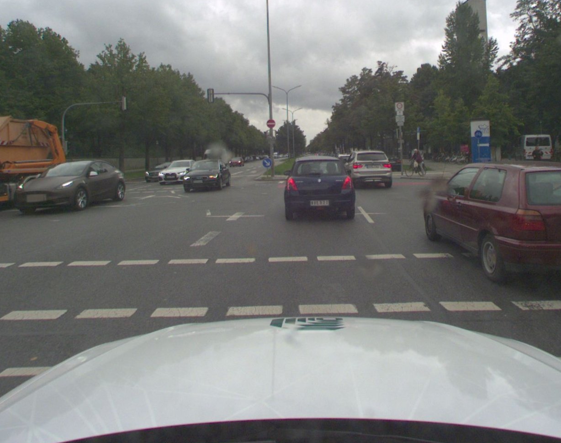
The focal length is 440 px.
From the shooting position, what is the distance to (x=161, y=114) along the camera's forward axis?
144ft

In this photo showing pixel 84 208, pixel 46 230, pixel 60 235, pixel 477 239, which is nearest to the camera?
pixel 477 239

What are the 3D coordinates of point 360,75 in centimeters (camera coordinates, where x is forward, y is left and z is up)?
(5546, -1052, 1881)

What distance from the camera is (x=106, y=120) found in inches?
1544

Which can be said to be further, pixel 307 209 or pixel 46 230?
pixel 46 230

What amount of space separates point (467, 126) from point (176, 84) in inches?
1315

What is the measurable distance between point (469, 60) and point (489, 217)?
58113mm

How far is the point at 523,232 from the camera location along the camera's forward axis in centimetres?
444

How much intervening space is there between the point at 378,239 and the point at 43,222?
8.77 metres

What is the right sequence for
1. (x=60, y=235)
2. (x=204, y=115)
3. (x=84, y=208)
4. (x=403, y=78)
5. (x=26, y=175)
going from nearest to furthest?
(x=60, y=235)
(x=84, y=208)
(x=26, y=175)
(x=403, y=78)
(x=204, y=115)

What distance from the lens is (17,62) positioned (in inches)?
1510

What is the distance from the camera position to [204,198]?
16.4 metres

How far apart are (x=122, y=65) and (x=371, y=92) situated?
26.7 meters

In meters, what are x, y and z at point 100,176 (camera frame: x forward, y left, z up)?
(15.72, 6.26, 1.62)

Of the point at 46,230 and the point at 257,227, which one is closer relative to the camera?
the point at 257,227

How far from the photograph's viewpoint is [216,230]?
9.45m

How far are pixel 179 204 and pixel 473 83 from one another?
51274mm

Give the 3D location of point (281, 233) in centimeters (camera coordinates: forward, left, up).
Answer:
(882, -3, -20)

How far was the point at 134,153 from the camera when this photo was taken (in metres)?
78.7

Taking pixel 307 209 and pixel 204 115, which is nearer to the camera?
pixel 307 209

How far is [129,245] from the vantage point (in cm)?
794

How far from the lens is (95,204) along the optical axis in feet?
54.6

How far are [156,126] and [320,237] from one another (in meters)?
37.3
